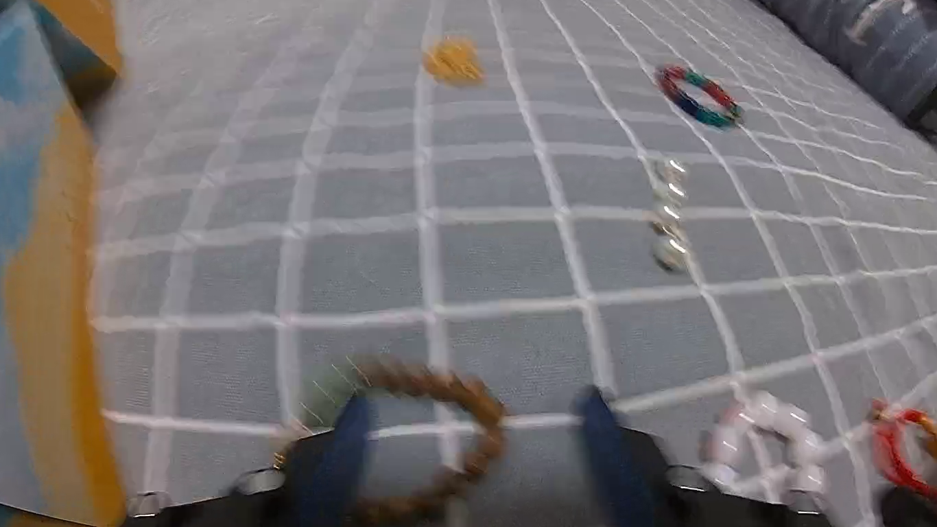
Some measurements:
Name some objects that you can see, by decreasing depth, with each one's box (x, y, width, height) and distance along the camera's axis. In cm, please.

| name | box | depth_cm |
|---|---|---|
| red and green bracelet | [655, 66, 87, 62] | 23.3 |
| yellow hair tie | [423, 38, 61, 48] | 22.1 |

